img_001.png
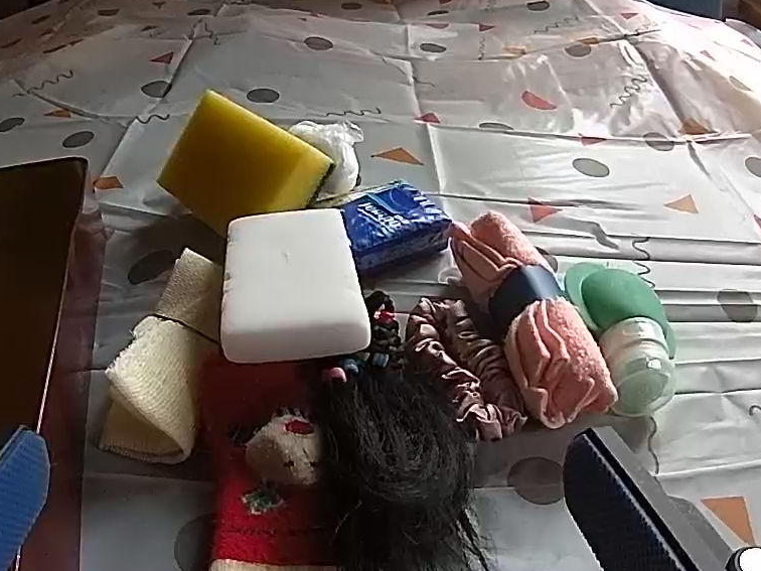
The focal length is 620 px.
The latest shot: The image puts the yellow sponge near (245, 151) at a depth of 0.35 m.
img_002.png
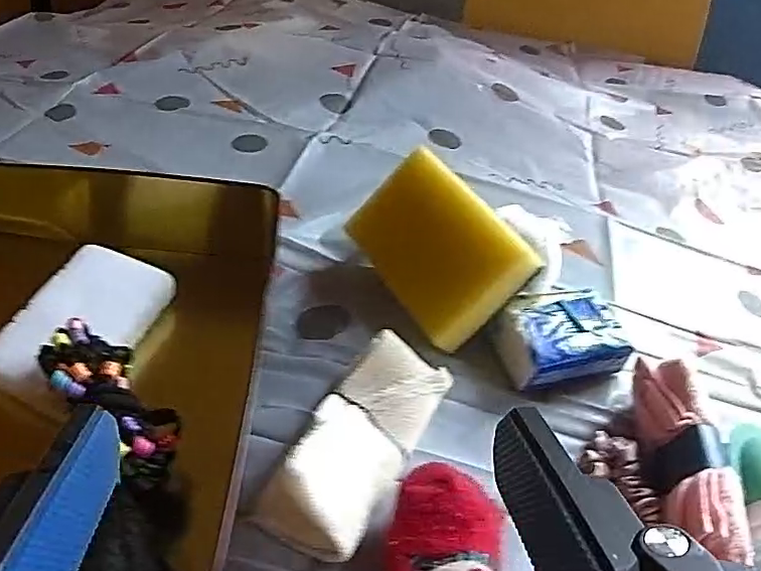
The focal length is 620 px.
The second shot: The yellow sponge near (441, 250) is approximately 0.07 m in width.
